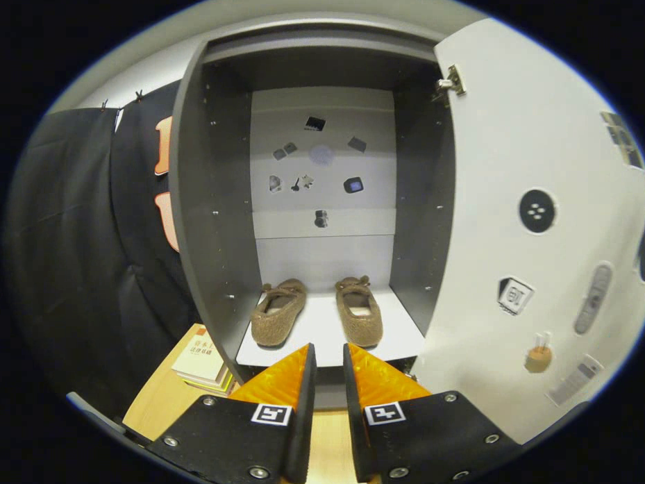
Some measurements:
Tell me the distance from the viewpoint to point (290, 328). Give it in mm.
Around 377 mm.

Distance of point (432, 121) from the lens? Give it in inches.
I'd estimate 11.2 in.

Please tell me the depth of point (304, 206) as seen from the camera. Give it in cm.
Approximately 52.1 cm.

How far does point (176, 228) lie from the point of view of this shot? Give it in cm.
Point (176, 228) sits about 24.5 cm away.

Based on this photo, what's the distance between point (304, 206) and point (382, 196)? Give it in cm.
Roughly 18.5 cm.

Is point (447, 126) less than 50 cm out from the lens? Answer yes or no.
yes

